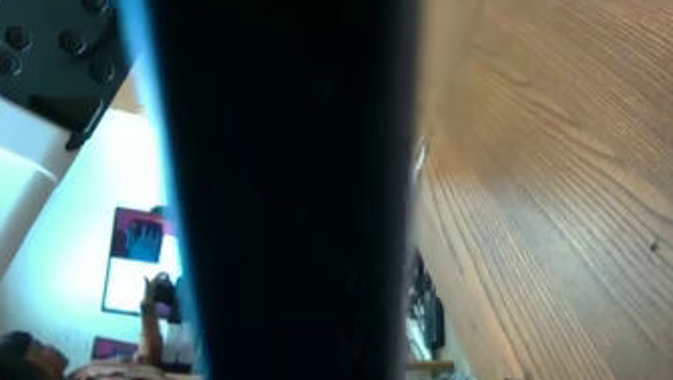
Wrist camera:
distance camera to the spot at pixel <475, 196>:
28 in
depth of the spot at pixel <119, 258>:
111 in
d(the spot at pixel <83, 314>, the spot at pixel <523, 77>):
112 in
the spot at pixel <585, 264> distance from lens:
20 in
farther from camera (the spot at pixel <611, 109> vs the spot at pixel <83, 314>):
the spot at pixel <83, 314>
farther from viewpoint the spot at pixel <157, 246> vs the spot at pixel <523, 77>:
the spot at pixel <157, 246>
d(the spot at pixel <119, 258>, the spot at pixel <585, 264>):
101 in
